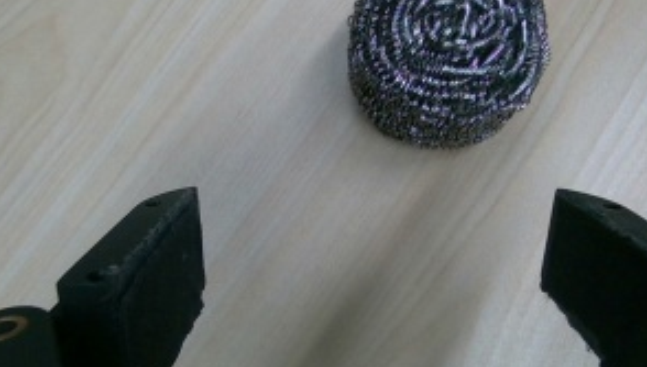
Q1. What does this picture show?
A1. A round metal scouring pad sits on a pale wood-grain surface, with two black gripper fingers reaching in from the sides.

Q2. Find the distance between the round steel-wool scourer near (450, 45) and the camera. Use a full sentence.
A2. From where the picture was taken, the round steel-wool scourer near (450, 45) is about 0.128 m away.

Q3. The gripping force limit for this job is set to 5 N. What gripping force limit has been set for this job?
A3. The gripping force limit is 5 N.

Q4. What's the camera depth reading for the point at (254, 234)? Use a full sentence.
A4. The point at (254, 234) has a depth from the camera of 0.160 m.

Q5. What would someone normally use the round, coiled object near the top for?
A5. It is normally used for scrubbing stuck-on food and grime off pots and pans.

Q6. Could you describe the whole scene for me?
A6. Two dark gripper fingers are spread apart at the lower left and right of the view. Beyond them, a shiny coiled metal scourer rests on a light wood-grain surface, partly cut off by the top edge. A soft shadow falls across the otherwise bare surface between the fingers.

